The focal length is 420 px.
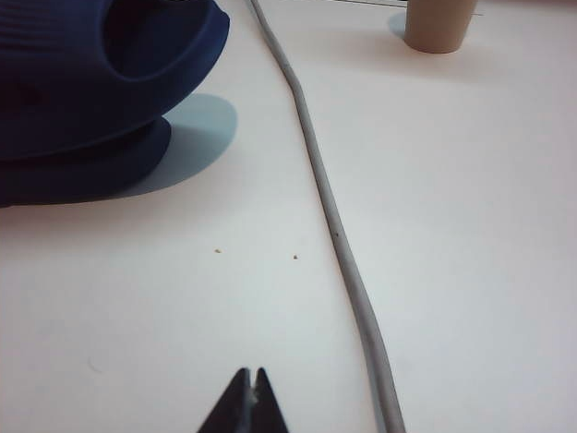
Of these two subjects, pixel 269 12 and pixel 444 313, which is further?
pixel 269 12

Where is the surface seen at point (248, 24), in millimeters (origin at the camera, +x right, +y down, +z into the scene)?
(-41, -200, 439)

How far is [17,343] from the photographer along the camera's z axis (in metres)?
0.190

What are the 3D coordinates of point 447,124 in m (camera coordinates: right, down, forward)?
(0.116, -0.068, 0.307)

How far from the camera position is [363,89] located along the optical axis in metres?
0.344

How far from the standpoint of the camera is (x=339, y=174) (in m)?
0.270

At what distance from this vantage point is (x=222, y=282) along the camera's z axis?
213mm

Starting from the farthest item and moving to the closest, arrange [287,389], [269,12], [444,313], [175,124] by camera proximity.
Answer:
1. [269,12]
2. [175,124]
3. [444,313]
4. [287,389]

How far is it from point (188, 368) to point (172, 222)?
9.1 cm

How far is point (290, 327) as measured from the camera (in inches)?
7.66

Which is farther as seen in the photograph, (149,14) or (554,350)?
(149,14)

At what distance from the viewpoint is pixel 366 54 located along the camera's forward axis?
0.388 m

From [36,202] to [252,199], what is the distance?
0.421ft

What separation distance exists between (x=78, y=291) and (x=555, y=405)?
0.718ft

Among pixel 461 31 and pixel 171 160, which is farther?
pixel 461 31

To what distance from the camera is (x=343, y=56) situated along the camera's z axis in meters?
0.385

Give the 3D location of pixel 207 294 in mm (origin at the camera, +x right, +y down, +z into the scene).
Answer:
(-40, 38, 208)

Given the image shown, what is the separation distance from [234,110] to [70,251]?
0.158m

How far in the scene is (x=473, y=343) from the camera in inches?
7.38

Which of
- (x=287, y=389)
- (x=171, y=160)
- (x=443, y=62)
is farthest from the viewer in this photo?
(x=443, y=62)

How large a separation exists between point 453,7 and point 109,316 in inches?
13.79

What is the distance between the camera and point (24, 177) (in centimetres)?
23.8

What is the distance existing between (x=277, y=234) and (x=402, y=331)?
8.4 centimetres
